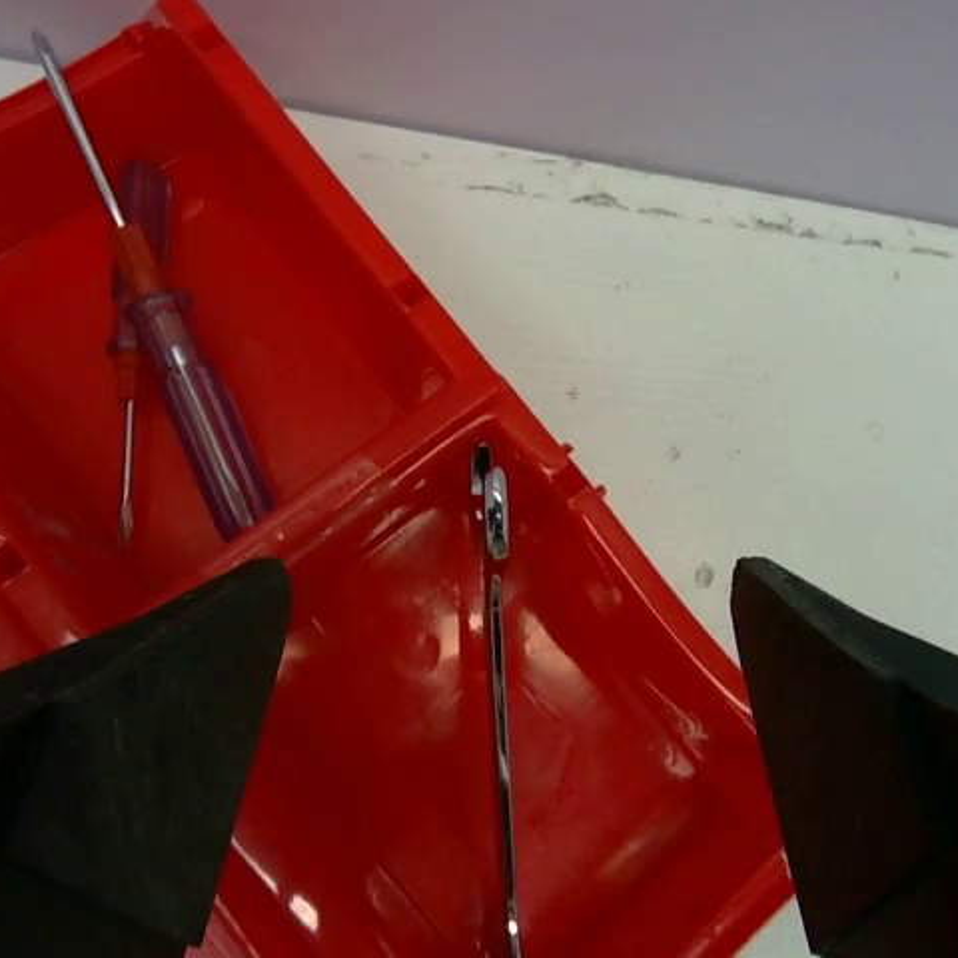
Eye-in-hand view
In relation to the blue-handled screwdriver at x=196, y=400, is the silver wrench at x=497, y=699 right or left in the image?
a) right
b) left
a) right
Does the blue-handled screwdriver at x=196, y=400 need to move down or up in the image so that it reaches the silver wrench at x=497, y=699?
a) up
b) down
b) down
